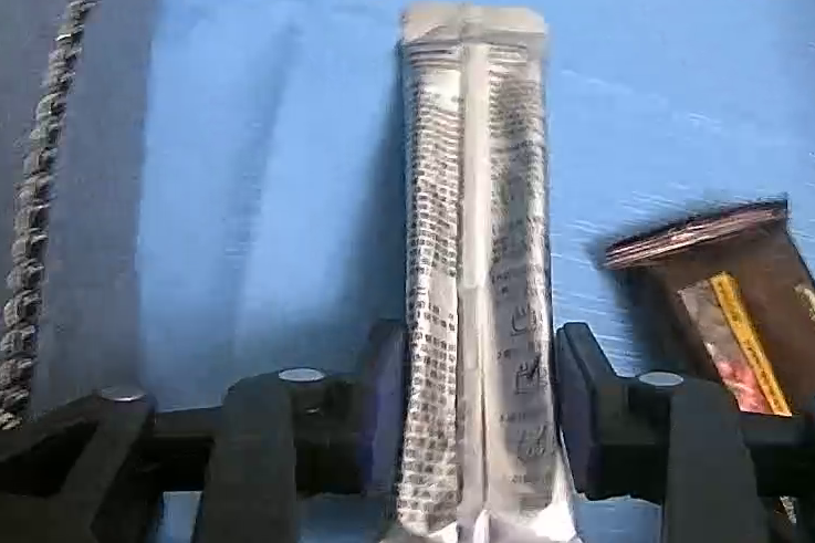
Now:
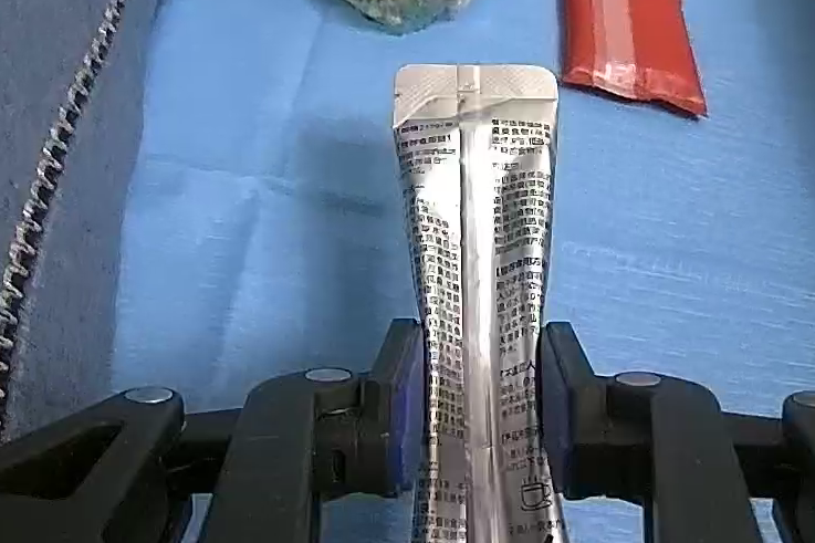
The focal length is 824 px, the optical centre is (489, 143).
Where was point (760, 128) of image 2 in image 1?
out of view
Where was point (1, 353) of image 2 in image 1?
[42, 197]
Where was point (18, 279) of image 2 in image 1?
[57, 113]
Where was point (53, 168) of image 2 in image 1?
out of view
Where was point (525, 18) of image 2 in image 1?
out of view
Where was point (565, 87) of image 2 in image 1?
out of view
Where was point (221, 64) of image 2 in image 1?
out of view
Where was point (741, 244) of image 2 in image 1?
[776, 100]
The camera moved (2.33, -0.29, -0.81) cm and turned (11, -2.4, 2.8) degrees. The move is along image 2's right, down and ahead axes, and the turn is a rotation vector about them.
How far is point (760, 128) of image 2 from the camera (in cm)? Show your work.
In image 1: out of view, so can't triangulate
Depth by eye ≈ 31.2 cm
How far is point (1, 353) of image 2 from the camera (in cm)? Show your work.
In image 1: (42, 197)
Lens distortion: too large to triangulate
Depth by eye ≈ 14.0 cm
